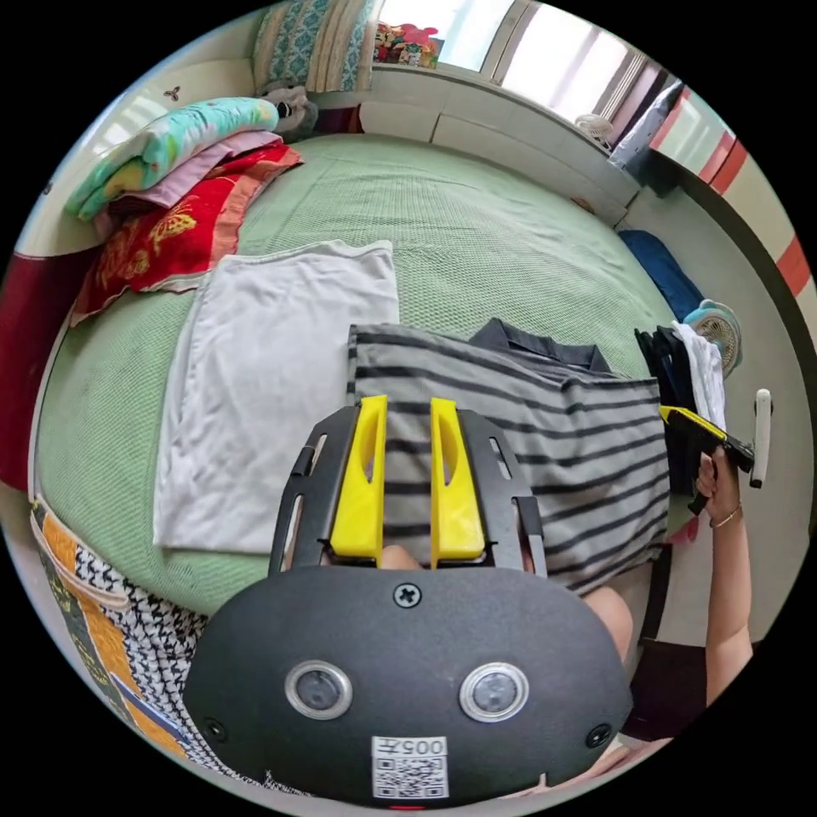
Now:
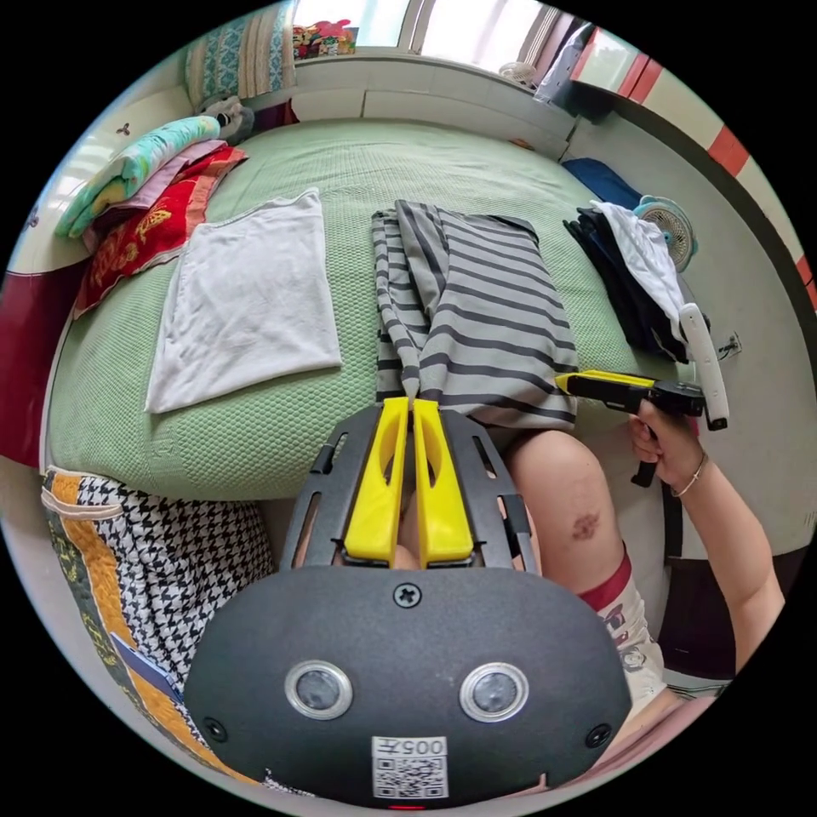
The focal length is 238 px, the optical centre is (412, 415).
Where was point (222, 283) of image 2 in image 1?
[251, 380]
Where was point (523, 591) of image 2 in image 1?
on the gripper
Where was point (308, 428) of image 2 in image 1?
hidden
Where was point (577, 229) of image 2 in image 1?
[648, 343]
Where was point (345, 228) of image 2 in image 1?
[426, 327]
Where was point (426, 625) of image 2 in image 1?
on the gripper
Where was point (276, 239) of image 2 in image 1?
[331, 323]
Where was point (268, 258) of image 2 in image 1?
[320, 357]
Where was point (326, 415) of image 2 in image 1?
hidden
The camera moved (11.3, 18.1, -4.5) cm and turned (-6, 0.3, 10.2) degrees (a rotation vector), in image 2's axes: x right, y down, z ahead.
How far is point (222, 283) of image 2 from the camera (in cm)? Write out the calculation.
Same point in image 1: (251, 380)
Lens distortion: too large to triangulate
Depth by eye ~ 27.7 cm
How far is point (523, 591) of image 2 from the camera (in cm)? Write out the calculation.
Same point in image 1: it moves with the camera, so can't triangulate
Depth by eye ~ 4.7 cm
